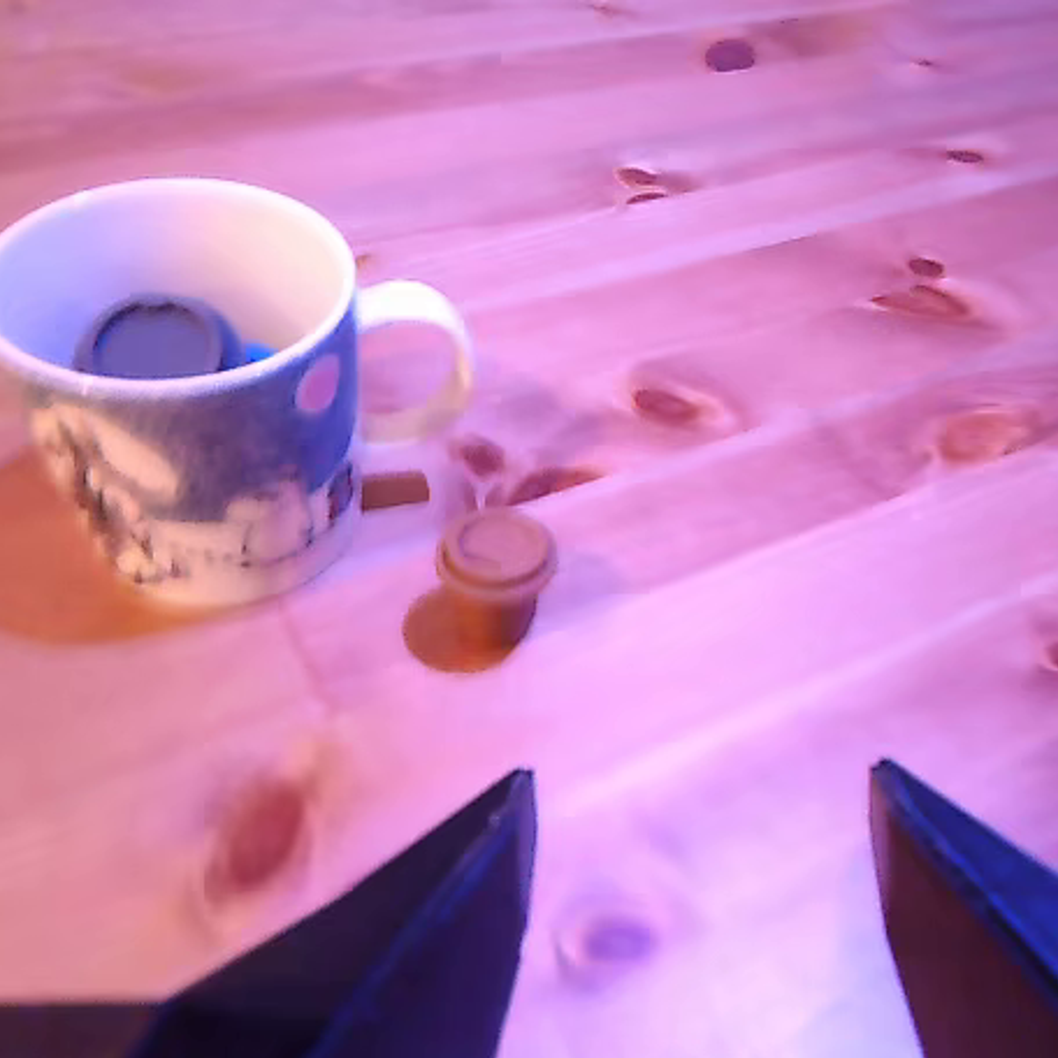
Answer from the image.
Width-wise, the mug comes in at 84 mm.
The estimated width of the brown pod at pixel (497, 555) is 28 mm.
